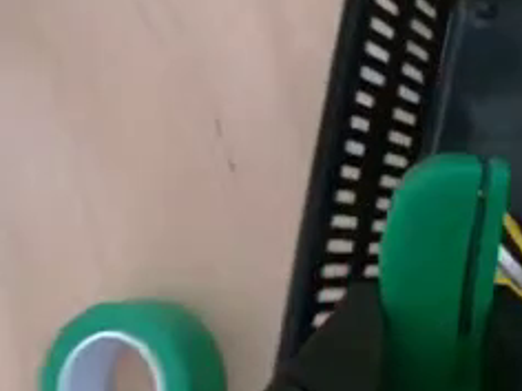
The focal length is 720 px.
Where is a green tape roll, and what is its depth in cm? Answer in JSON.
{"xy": [155, 330], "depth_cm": 23.6}
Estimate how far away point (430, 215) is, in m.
0.10
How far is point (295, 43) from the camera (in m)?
0.25
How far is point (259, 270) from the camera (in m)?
0.25
